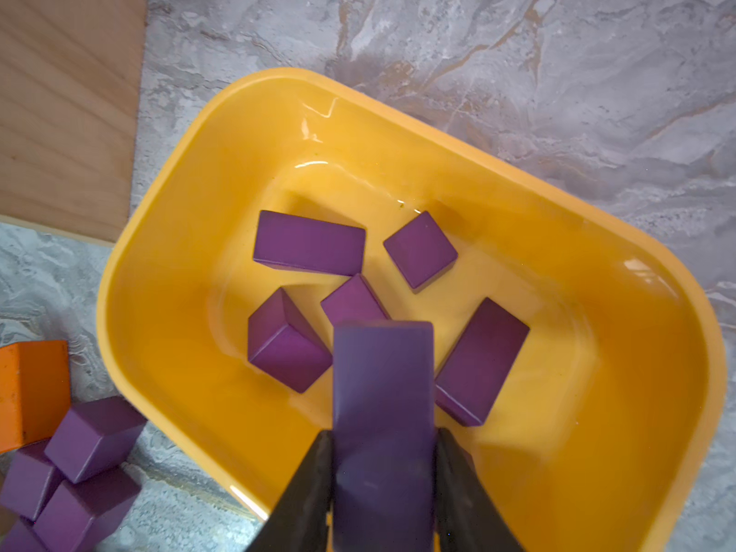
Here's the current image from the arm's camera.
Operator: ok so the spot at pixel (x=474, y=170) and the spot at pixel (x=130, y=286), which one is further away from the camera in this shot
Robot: the spot at pixel (x=130, y=286)
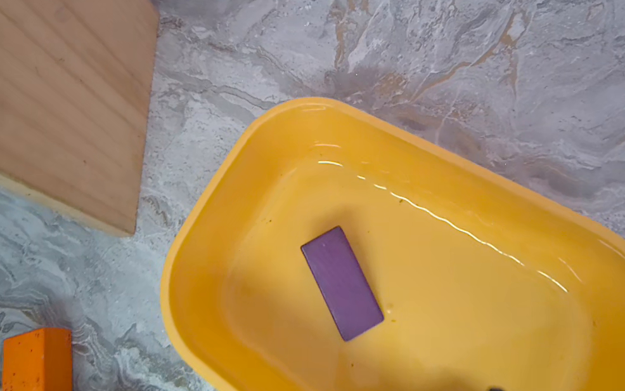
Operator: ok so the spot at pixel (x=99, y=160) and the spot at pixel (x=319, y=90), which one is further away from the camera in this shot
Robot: the spot at pixel (x=319, y=90)
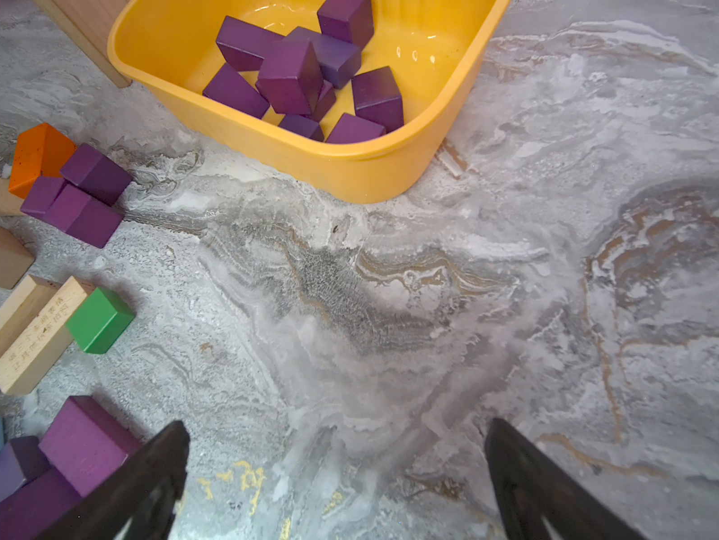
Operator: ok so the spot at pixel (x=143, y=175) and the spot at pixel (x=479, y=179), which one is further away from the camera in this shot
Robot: the spot at pixel (x=143, y=175)
